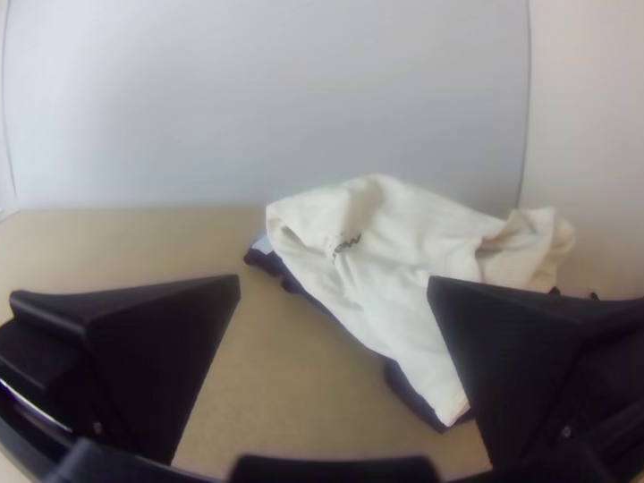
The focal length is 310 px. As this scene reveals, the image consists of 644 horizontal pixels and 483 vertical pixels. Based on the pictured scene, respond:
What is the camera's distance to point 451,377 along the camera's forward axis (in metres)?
0.163

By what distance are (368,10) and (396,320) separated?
2.154 ft

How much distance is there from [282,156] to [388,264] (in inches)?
20.98

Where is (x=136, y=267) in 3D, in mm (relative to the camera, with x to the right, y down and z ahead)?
(-257, 43, 371)

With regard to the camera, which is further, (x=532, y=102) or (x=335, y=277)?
(x=532, y=102)

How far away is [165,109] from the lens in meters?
0.652

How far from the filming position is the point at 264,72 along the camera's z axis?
611 millimetres

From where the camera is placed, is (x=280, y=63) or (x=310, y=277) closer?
(x=310, y=277)

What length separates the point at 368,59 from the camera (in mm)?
591

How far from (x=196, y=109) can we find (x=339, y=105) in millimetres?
349

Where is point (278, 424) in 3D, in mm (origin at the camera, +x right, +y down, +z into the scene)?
(-32, 131, 190)

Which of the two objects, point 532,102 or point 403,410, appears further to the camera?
point 532,102

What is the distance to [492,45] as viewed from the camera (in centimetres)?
54.8

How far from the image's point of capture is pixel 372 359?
0.803 ft

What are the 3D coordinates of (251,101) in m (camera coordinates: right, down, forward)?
(-0.166, -0.319, 0.644)

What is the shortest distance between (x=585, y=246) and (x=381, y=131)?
2.034ft

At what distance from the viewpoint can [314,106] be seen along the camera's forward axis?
2.126 ft

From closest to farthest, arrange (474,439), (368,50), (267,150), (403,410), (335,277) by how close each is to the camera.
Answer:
(474,439) < (403,410) < (335,277) < (368,50) < (267,150)

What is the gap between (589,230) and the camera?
1.834 feet

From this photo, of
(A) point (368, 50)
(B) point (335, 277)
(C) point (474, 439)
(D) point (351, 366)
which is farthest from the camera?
(A) point (368, 50)

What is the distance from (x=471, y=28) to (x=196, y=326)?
0.795 metres

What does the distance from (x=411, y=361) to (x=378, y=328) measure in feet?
0.119

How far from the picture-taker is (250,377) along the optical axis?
23.0 cm
